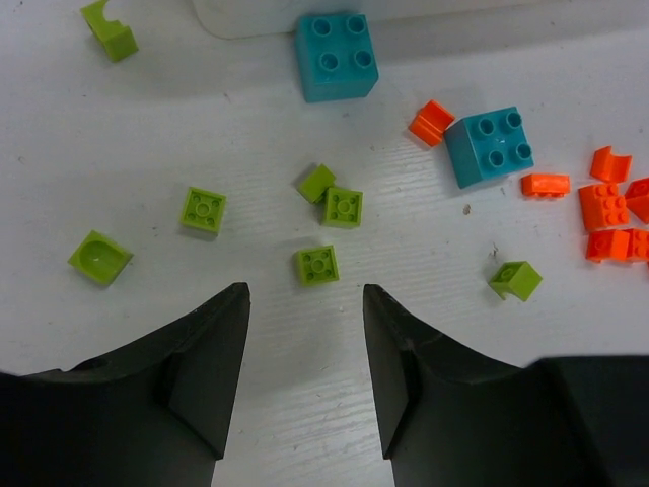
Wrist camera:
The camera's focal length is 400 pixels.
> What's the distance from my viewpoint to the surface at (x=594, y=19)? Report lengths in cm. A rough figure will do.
23cm
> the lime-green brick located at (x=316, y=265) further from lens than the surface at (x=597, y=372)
yes
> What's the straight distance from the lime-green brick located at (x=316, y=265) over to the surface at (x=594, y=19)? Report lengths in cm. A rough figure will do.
23cm
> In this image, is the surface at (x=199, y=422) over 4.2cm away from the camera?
yes
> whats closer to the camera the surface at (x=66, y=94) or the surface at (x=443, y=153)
the surface at (x=66, y=94)
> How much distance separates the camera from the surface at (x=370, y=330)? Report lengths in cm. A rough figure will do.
13cm
